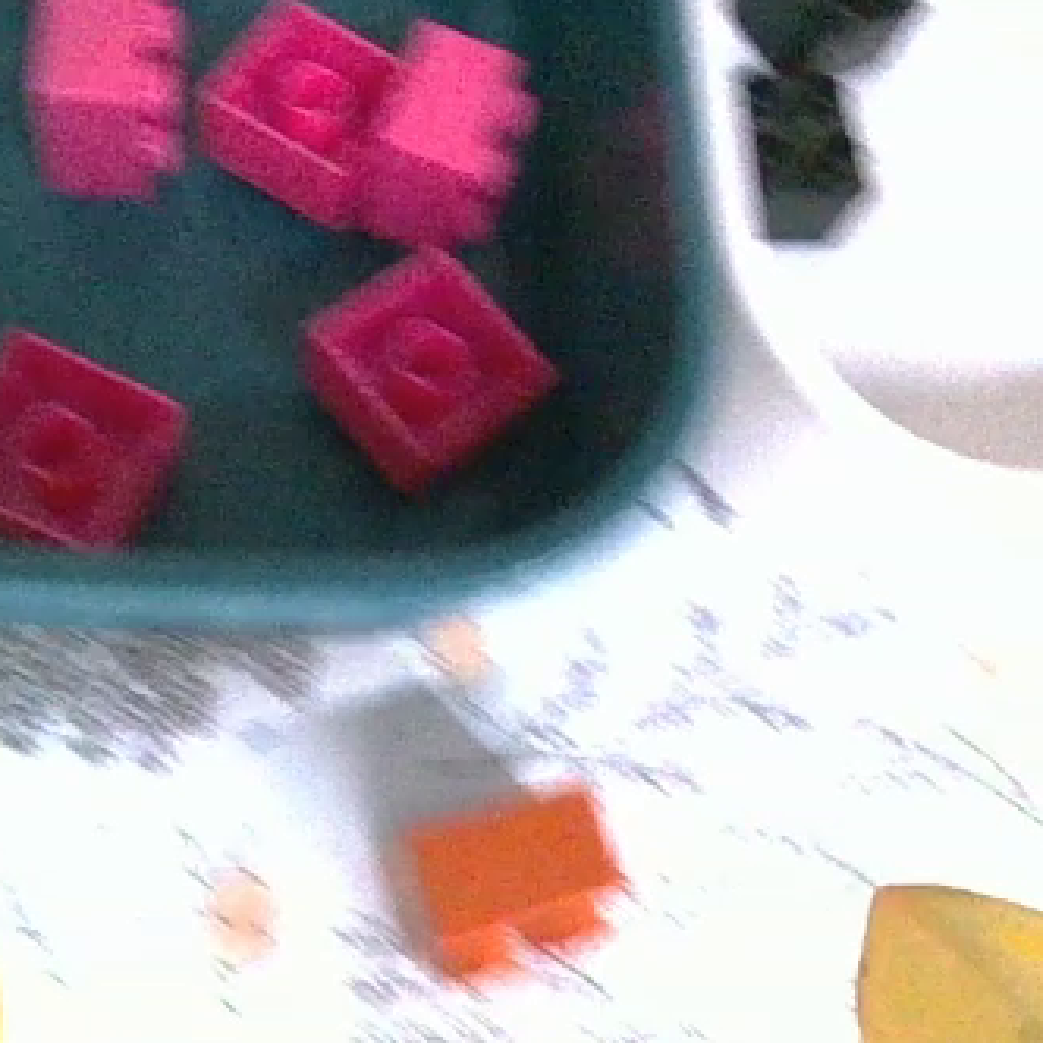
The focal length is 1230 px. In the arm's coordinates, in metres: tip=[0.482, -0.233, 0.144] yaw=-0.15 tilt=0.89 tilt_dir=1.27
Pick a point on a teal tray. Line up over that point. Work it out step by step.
Teal tray: pixel (139, 579)
Spot straight below the gripper: (296, 1014)
Offset right in the picture ~ -0.027 m
Offset up in the picture ~ 0.051 m
Picture right, in the arm's axes = (cos(yaw), sin(yaw)) = (cos(-0.15), sin(-0.15)) = (0.989, -0.149)
Picture up, in the arm's axes = (-sin(yaw), cos(yaw)) = (0.149, 0.989)
Move = offset right * picture right + offset up * picture up = -0.027 * (0.989, -0.149) + 0.051 * (0.149, 0.989) = (-0.019, 0.054) m
Goal = tip + move = (0.482, -0.233) + (-0.019, 0.054) = (0.463, -0.179) m
Distance to move = sqrt((-0.019)**2 + 0.054**2) = 0.057 m
Lined up to begin with (within 0.02 m)? 0.057 >= 0.02, so no
